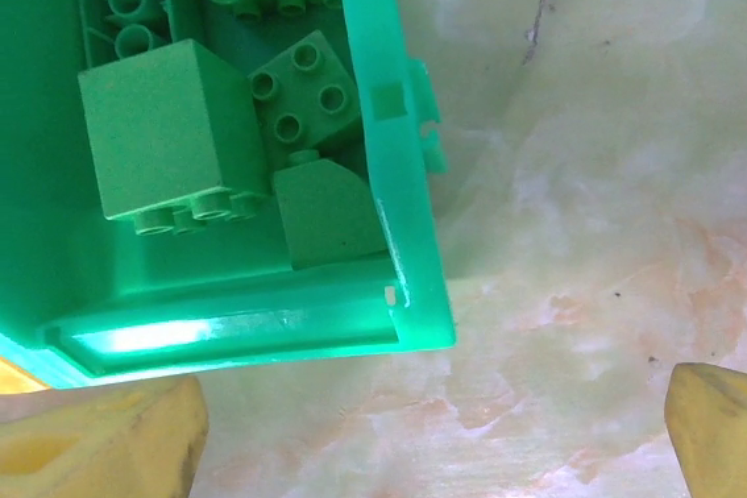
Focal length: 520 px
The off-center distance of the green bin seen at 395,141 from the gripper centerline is 7 mm to the left.
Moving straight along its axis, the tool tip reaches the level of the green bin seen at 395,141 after 23 mm.
